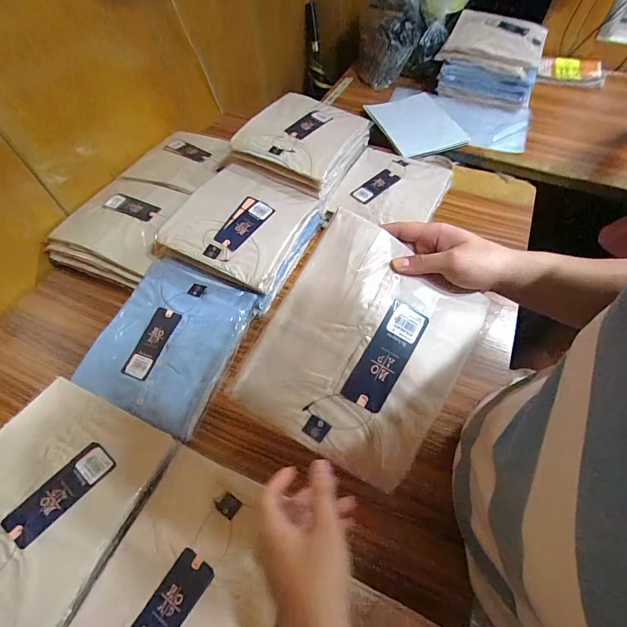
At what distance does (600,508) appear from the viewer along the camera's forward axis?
0.20 meters

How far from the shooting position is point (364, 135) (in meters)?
0.79

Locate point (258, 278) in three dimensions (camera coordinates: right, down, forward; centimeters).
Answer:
(-9.3, -6.0, 58.2)

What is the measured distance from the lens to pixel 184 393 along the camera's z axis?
0.53 m

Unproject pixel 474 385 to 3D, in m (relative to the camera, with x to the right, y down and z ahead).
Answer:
(0.278, 0.124, 0.603)

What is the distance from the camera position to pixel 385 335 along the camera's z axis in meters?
0.38

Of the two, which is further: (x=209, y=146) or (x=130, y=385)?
(x=209, y=146)

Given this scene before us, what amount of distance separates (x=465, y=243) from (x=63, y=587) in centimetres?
58.0

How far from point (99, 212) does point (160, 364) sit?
1.214 ft

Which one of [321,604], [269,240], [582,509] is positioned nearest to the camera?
[582,509]

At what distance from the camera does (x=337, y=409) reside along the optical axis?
38.1 centimetres

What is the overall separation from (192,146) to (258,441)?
67.8 centimetres

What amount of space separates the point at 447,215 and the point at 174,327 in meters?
0.64

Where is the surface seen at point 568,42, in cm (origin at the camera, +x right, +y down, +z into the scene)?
(82.9, -88.3, 112.3)

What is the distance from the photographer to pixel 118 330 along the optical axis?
577 mm

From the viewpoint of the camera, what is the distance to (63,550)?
404 mm

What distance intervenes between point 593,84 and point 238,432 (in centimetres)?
144.1

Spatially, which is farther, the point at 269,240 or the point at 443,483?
the point at 269,240

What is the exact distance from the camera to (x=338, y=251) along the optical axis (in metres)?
0.40

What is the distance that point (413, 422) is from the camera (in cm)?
37.9

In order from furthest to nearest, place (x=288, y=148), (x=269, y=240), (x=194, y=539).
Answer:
(x=288, y=148) → (x=269, y=240) → (x=194, y=539)

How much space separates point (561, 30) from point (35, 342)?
167.5 centimetres
